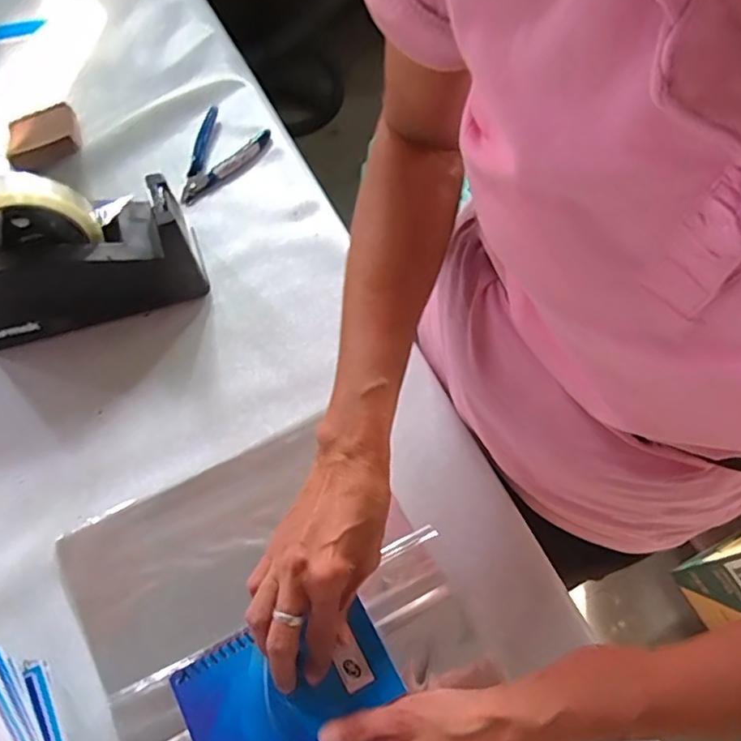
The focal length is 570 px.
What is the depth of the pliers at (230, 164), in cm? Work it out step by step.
Edges: (212, 111), (183, 204)
Physical size across the view ≈ 10.2 cm
Size in pixels = √((212 - 183)² + (204 - 111)²) = 97 px
Depth = focal length · physical size / size in pixels = 570 · 10.2 / 97 = 59.9 cm
